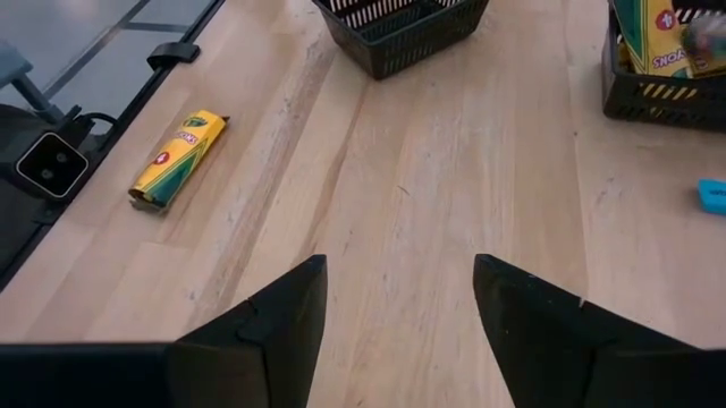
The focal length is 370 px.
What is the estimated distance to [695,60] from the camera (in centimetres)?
27.9

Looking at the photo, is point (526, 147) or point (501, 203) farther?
point (526, 147)

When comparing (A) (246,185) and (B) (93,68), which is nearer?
(A) (246,185)

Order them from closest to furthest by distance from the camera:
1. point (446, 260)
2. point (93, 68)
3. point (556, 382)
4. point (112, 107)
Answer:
1. point (556, 382)
2. point (446, 260)
3. point (112, 107)
4. point (93, 68)

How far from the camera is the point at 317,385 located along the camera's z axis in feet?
0.73

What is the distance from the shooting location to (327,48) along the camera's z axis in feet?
1.34

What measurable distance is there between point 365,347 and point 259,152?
0.643 feet

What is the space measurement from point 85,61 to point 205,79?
6.853 ft

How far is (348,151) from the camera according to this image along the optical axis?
0.32 m

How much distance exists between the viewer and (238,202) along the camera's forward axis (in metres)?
0.30

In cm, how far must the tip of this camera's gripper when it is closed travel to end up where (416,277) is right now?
15.0

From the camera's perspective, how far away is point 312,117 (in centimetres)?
35.1

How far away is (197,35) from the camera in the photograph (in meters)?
0.45

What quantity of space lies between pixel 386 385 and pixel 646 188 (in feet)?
0.78

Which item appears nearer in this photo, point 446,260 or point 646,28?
point 446,260

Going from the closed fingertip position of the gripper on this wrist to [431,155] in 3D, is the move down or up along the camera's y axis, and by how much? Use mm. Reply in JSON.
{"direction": "up", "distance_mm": 61}

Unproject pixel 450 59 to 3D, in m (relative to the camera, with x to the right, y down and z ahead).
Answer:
(0.087, -0.150, 0.377)

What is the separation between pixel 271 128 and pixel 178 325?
0.19 m

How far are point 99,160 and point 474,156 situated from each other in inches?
13.49

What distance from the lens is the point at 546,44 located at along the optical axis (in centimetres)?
37.5

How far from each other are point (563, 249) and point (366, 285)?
137 millimetres

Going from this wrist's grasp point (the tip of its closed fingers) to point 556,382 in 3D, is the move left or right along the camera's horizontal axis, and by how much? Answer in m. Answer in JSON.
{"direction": "right", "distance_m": 0.025}

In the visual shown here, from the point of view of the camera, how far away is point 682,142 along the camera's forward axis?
0.29 meters

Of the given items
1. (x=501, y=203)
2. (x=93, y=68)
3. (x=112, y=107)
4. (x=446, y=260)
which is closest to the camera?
(x=446, y=260)

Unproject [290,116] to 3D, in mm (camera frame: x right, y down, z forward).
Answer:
(-71, -87, 355)

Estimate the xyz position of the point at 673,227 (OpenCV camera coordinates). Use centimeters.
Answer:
(21.4, 1.4, 25.4)

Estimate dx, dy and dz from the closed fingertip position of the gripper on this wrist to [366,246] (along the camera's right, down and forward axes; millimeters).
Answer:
(-9, 11, 161)
